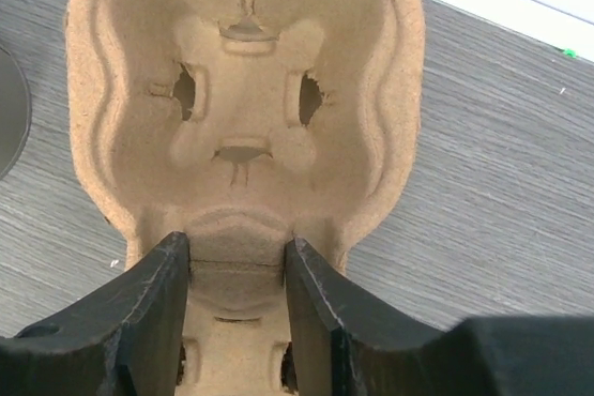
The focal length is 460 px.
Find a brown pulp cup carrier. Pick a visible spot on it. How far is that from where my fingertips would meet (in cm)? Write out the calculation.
Where the fingertips would meet: pixel (235, 247), depth ≈ 14.9 cm
Brown pulp cup carrier: pixel (245, 30), depth ≈ 16.9 cm
Forward = object depth − fingertip depth = 16.9 − 14.9 = 2.0 cm
Right of the fingertips ≈ 0.3 cm
Down from the fingertips ≈ -7.7 cm
Total distance = √(forward² + right² + down²) = √(2.0² + 0.3² + (-7.7)²) = 8.0 cm
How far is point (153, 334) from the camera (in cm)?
9.1
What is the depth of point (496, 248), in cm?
25.6
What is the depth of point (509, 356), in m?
0.033
